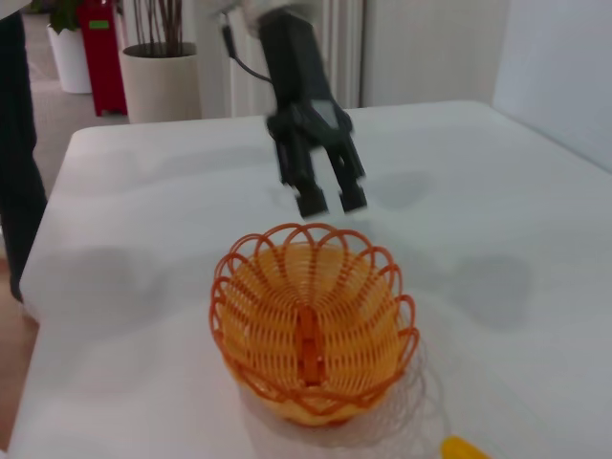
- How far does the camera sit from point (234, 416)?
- 33 cm.
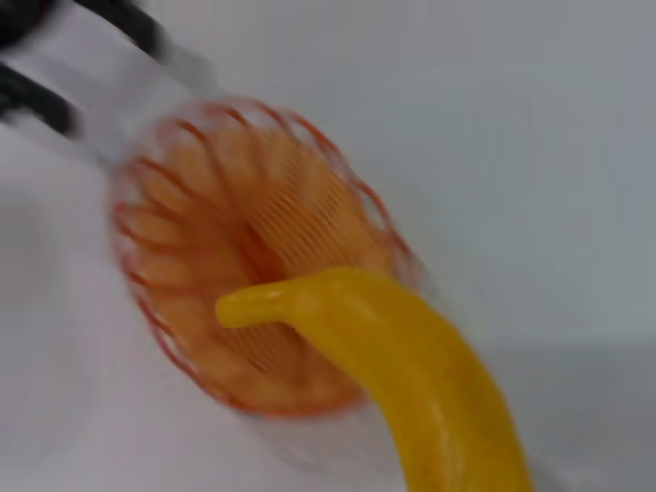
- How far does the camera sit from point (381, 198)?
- 35 cm.
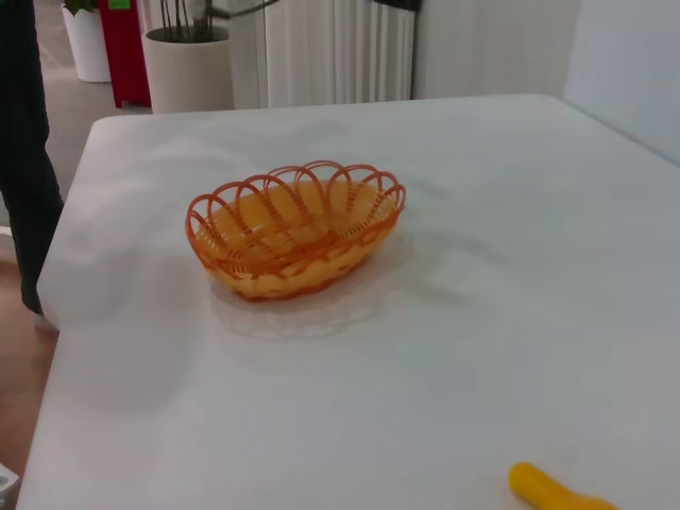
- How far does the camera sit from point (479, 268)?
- 46 cm.
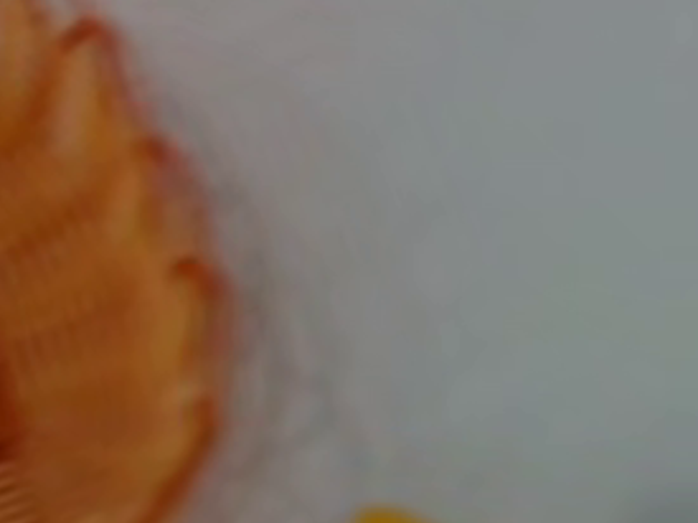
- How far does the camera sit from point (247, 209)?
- 38 cm.
